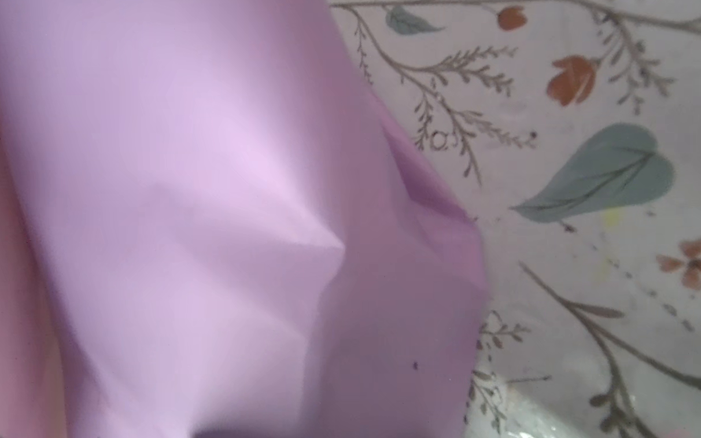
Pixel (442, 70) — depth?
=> 13.1 cm or so.
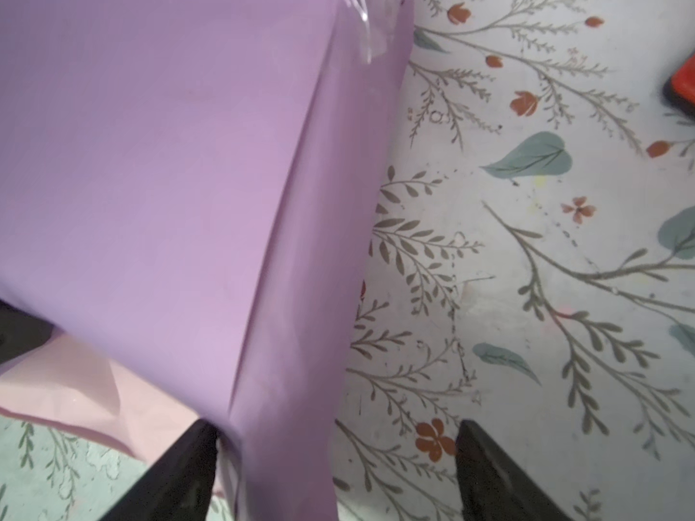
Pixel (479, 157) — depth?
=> 14.4 cm or so.
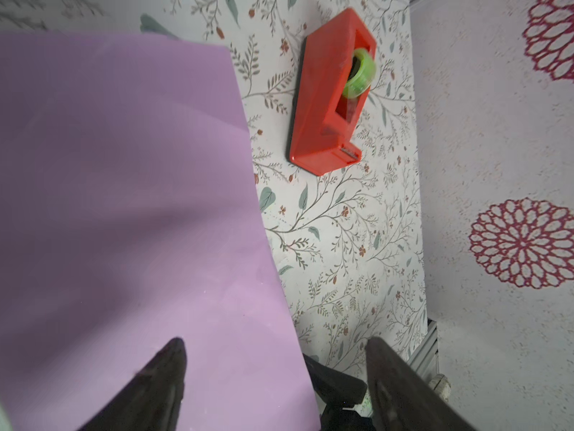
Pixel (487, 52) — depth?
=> 49.9 cm or so.
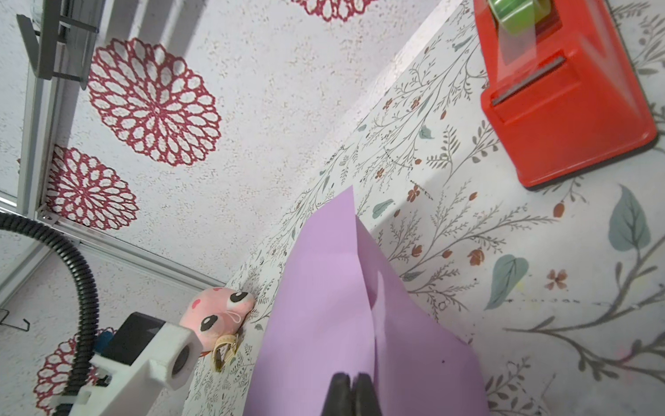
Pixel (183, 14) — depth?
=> 45.7 cm or so.
